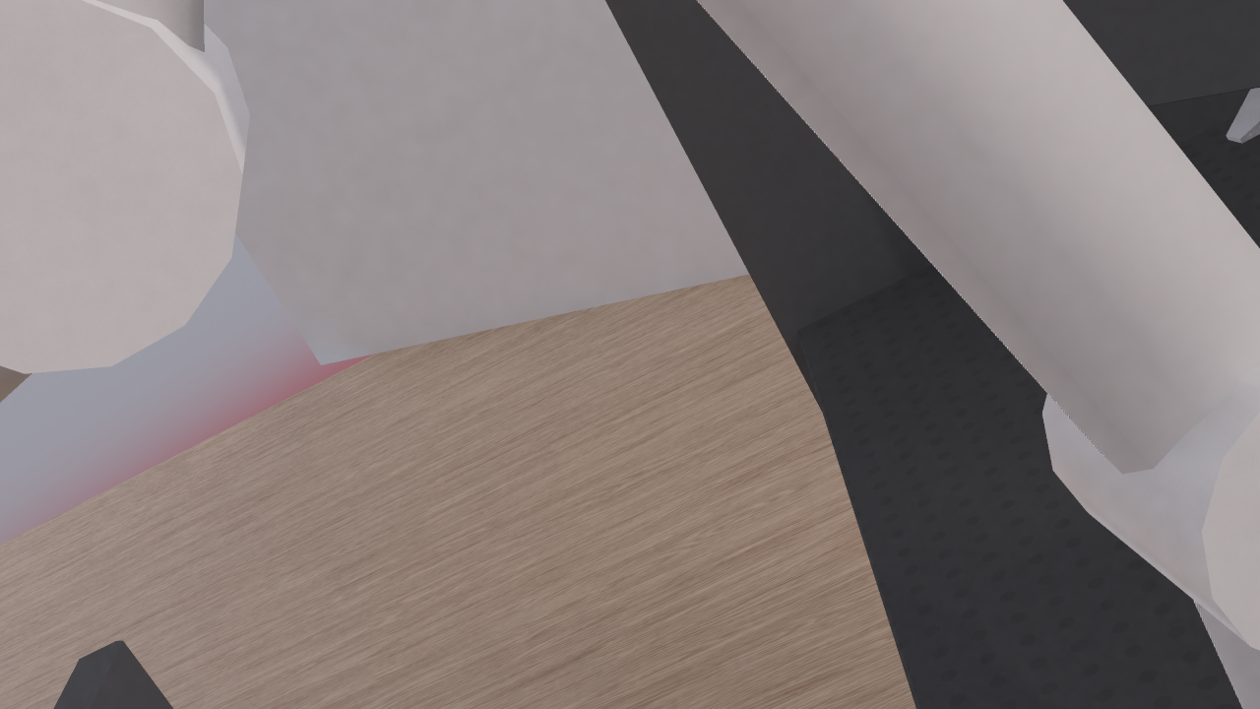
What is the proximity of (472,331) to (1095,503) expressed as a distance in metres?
4.29

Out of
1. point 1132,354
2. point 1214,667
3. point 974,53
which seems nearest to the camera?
point 974,53

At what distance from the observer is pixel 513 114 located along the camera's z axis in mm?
4130

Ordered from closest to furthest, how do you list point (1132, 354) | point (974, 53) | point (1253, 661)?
point (974, 53) < point (1132, 354) < point (1253, 661)

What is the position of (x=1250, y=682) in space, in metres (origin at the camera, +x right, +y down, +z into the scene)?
(0.159, 0.084, 0.432)

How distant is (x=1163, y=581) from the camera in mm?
720

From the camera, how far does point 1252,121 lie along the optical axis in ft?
2.76

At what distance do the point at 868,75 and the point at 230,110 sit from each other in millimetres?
137

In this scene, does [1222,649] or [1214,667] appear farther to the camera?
[1214,667]

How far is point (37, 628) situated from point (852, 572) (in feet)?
8.34

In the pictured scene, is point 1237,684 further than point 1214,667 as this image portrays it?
No

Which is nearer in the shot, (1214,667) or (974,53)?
(974,53)

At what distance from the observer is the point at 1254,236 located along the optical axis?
944 mm

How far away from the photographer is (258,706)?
329.1cm

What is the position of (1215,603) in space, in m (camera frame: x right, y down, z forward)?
(0.133, 0.056, 0.383)

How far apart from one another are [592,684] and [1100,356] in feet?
7.98

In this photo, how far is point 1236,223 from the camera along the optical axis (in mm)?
391

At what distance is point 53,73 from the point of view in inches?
13.03

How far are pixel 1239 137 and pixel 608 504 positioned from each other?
8.267ft

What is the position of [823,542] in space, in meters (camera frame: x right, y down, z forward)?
(0.318, 0.308, 2.777)

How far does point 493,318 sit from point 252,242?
86.3cm

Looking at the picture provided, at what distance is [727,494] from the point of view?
3.09 meters

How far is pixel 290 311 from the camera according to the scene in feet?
16.69
